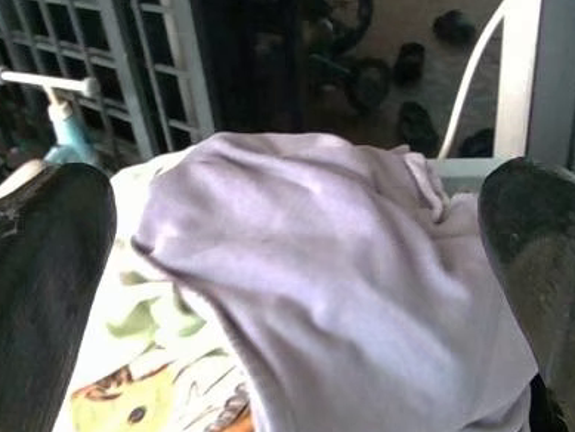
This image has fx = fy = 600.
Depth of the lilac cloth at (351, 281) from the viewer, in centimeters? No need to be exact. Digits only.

26

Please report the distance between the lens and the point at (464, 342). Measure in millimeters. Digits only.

249

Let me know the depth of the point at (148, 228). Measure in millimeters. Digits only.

307

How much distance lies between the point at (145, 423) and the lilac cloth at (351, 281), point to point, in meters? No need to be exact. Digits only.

0.11

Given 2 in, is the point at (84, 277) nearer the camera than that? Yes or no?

No.

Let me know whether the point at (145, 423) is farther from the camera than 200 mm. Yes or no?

Yes.

